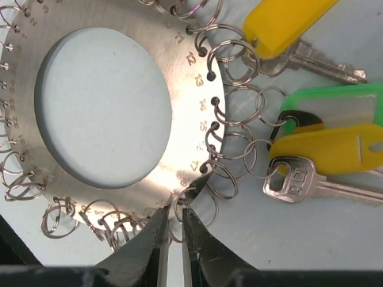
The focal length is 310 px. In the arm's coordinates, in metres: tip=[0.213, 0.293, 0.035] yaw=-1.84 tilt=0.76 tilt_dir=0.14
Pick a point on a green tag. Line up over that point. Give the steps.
Green tag: pixel (348, 106)
Going straight down, the gripper lands at: (187, 204)
Offset right in the picture ≈ 0.072 m
Offset up in the picture ≈ 0.050 m
Picture right, in the arm's axes = (cos(yaw), sin(yaw)) = (cos(-1.84), sin(-1.84)) = (-0.266, -0.964)
Picture up, in the arm's axes = (-sin(yaw), cos(yaw)) = (0.964, -0.266)
Move = offset right × picture right + offset up × picture up = 0.072 × (-0.266, -0.964) + 0.050 × (0.964, -0.266) = (0.029, -0.083) m
Goal = tip + move = (0.213, 0.293) + (0.029, -0.083) = (0.242, 0.210) m
Distance to move = √(0.029² + (-0.083)²) = 0.088 m
Lined up to begin with (within 0.02 m)? 0.088 ≥ 0.02, so no
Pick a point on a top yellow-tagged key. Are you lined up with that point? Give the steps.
Top yellow-tagged key: pixel (289, 23)
Going straight down, the gripper lands at: (187, 204)
Offset right in the picture ≈ 0.047 m
Offset up in the picture ≈ 0.084 m
Picture right, in the arm's axes = (cos(yaw), sin(yaw)) = (cos(-1.84), sin(-1.84)) = (-0.266, -0.964)
Picture up, in the arm's axes = (-sin(yaw), cos(yaw)) = (0.964, -0.266)
Move = offset right × picture right + offset up × picture up = 0.047 × (-0.266, -0.964) + 0.084 × (0.964, -0.266) = (0.068, -0.068) m
Goal = tip + move = (0.213, 0.293) + (0.068, -0.068) = (0.281, 0.225) m
Distance to move = √(0.068² + (-0.068)²) = 0.096 m
Lined up (within 0.02 m)? 0.096 ≥ 0.02, so no
